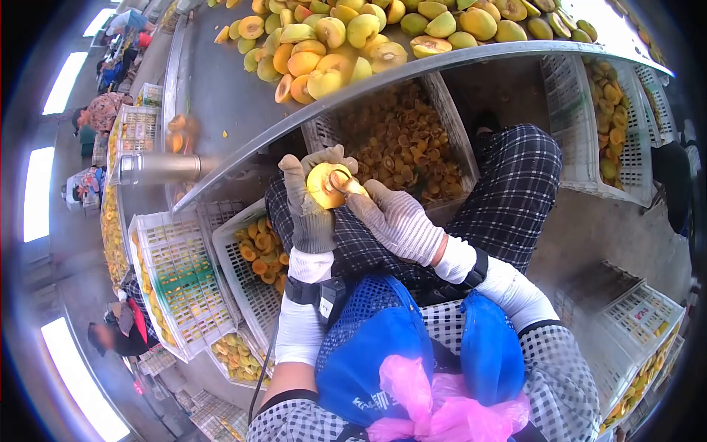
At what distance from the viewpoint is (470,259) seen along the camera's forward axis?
270 millimetres

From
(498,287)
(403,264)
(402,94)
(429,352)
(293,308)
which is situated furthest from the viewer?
(402,94)

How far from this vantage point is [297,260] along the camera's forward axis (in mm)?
299

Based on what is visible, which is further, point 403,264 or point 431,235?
point 403,264

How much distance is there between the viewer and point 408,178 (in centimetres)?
59.9

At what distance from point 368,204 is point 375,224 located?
0.083ft

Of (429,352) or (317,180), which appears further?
(317,180)

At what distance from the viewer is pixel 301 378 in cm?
24.9

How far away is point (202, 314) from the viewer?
1.933ft

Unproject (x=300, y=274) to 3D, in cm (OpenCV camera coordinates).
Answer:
(-8.7, 6.7, 30.1)

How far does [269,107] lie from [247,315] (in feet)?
2.248

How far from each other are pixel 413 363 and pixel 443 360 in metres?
0.068

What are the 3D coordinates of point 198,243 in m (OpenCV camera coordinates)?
(-0.607, 0.062, 0.667)

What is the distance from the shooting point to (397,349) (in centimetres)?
19.3

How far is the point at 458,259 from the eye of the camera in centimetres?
26.9

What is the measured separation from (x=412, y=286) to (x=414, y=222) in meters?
0.130

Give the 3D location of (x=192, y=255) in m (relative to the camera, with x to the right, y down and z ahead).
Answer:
(-0.623, 0.107, 0.646)

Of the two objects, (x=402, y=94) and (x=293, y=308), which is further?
(x=402, y=94)

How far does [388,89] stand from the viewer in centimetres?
66.7

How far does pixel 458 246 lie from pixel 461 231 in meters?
0.072

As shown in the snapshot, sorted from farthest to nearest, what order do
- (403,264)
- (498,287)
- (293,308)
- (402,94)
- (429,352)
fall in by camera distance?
(402,94) → (403,264) → (293,308) → (498,287) → (429,352)

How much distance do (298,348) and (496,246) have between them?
1.121ft

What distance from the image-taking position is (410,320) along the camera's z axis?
0.230m
